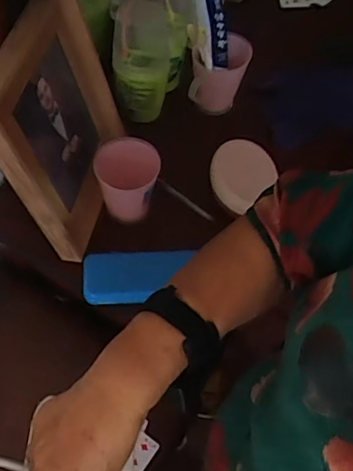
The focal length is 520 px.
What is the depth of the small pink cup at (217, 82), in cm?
85.9
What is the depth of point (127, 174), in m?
0.724
